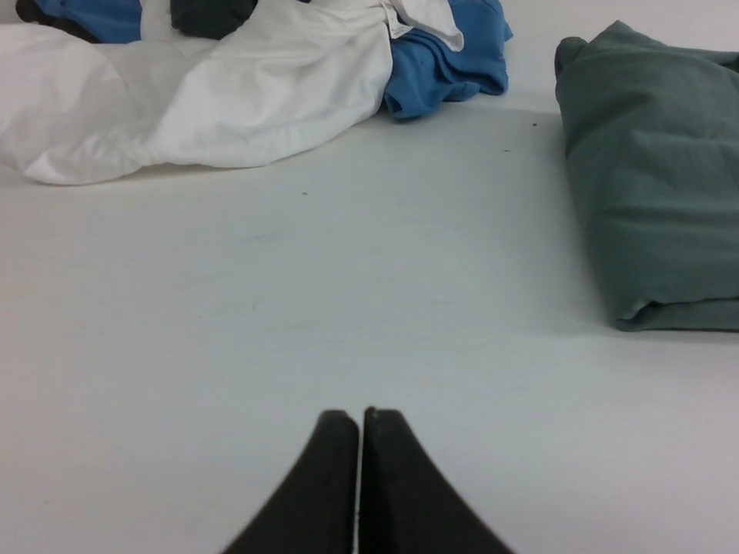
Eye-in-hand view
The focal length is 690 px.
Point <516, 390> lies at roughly 30.6 centimetres from the camera.
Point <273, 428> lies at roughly 28.4 centimetres from the camera.
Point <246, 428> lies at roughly 28.3 centimetres from the camera.
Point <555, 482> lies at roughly 27.1 centimetres from the camera.
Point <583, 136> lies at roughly 41.7 centimetres from the camera.
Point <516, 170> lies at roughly 44.9 centimetres from the camera.
